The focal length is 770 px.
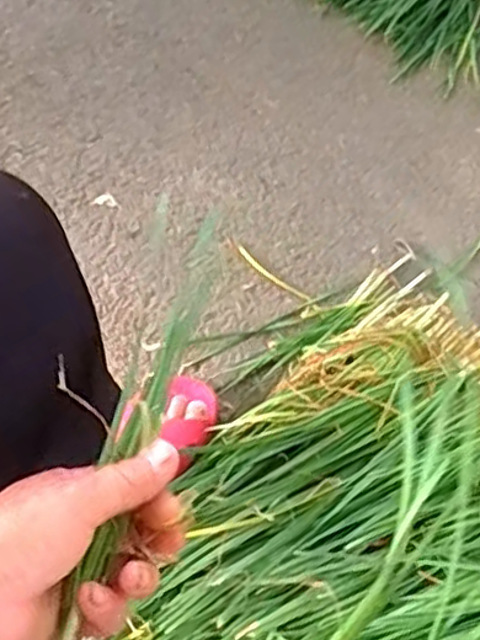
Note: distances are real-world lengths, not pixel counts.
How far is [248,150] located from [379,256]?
255 mm

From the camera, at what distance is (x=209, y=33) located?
1.243 metres

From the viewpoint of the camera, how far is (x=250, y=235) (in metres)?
1.022

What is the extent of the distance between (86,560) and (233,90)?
0.928 m

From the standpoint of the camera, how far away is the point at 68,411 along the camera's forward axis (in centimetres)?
37.1

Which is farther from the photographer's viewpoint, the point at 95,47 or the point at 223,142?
the point at 95,47

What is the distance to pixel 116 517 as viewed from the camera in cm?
35.2

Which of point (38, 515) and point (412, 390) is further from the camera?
point (412, 390)

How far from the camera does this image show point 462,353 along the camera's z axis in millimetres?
823

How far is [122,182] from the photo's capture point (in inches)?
41.64

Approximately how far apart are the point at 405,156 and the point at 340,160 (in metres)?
0.092

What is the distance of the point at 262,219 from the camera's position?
3.417ft

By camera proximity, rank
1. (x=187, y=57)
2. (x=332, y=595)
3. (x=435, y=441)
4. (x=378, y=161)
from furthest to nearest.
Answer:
(x=187, y=57), (x=378, y=161), (x=435, y=441), (x=332, y=595)

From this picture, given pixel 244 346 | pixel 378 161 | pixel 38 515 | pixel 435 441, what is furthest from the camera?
pixel 378 161

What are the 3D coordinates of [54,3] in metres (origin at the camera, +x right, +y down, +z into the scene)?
(-0.314, -0.536, 1.327)

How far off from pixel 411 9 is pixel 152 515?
3.630 feet

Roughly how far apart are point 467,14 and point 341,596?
3.233 ft

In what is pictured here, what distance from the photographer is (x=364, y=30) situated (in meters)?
1.247

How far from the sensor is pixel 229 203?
3.463ft

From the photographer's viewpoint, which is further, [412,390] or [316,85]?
[316,85]

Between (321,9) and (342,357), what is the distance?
71.4cm

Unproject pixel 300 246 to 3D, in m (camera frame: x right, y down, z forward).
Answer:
(0.080, -0.096, 1.020)

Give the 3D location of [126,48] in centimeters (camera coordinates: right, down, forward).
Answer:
(-18.0, -42.7, 123.3)
